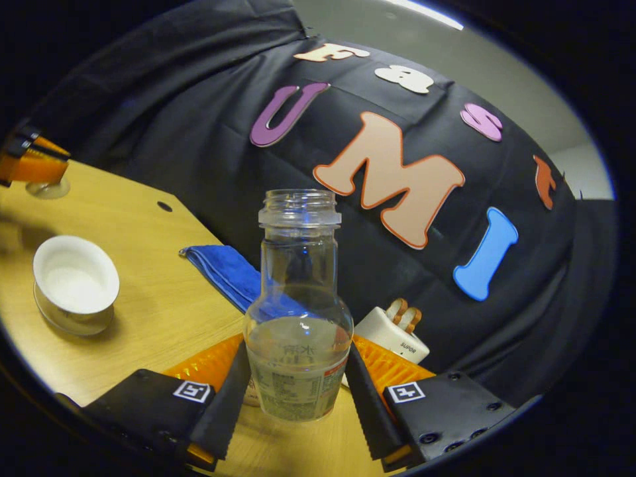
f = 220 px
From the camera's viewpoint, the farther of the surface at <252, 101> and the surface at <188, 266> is the surface at <252, 101>.
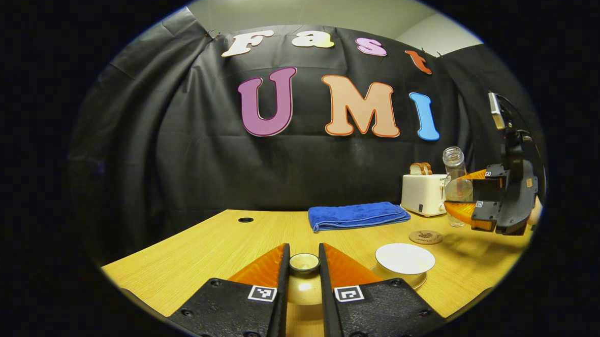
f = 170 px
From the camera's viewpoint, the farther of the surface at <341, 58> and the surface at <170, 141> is the surface at <341, 58>.
